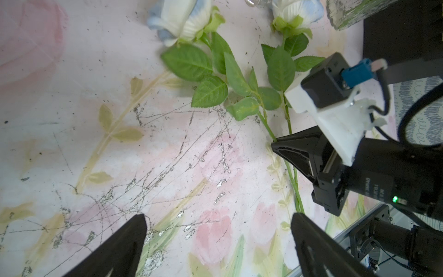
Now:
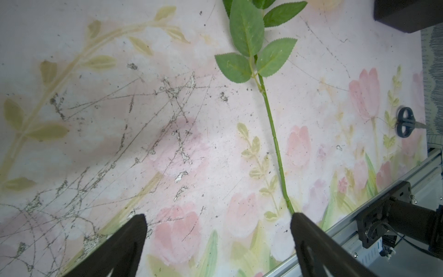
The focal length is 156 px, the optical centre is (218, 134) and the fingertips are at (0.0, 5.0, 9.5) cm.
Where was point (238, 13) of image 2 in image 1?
[277, 59]
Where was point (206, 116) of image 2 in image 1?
[244, 134]
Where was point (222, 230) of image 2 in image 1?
[248, 235]
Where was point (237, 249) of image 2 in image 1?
[258, 255]
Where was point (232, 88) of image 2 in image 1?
[263, 113]
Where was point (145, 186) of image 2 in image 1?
[194, 189]
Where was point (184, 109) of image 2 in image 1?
[228, 126]
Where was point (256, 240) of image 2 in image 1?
[273, 247]
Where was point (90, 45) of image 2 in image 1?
[168, 69]
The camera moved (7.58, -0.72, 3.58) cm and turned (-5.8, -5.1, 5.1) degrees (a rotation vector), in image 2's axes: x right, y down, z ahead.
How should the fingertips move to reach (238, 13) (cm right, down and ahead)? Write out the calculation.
Same point in image 1: (277, 59)
Lens distortion: small
Corrected for the turn = (277, 59) rotated by (5.8, 5.1, -5.1) degrees = (289, 29)
Shift in x = 289 − 238 = 51 px
Pixels from centre = 289 − 218 = 71 px
Depth = (focal length × move right − pixels from centre × move ahead) / shift = (156 × 7.58 − 71 × 3.58) / 51 = (1182.48 − 254.18) / 51 = 928.3 / 51 = 18.2 cm
Right of the camera ≈ 2.4 cm
Down from the camera ≈ -13.4 cm
From the fingertips = (right, down, depth) − fingertips = (2.4, -13.4, 18.2) − (0.0, 5.0, 9.5) = (2.4, -18.4, 8.7) cm
Would closing now pinch that exact spot? no
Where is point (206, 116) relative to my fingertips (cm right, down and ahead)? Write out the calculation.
Same point in image 1: (244, 134)
Lens distortion: small
Corrected for the turn = (244, 134) rotated by (5.8, 5.1, -5.1) degrees = (258, 115)
Shift in x = 258 − 206 = 52 px
Pixels from centre = 258 − 218 = 40 px
Depth = (focal length × move right − pixels from centre × move ahead) / shift = (156 × 7.58 − 40 × 3.58) / 52 = (1182.48 − 143.2) / 52 = 1039.28 / 52 = 20.0 cm
Right of the camera = (x − centre x) × depth / focal length = (206 − 218) × 20.0 / 156 = -1.5 cm
Down from the camera = (y − centre y) × depth / focal length = (116 − 134) × 20.0 / 156 = -2.3 cm
From the fingertips = (right, down, depth) − fingertips = (-1.5, -2.3, 20.0) − (0.0, 5.0, 9.5) = (-1.5, -7.3, 10.5) cm
Would closing now pinch that exact spot? no
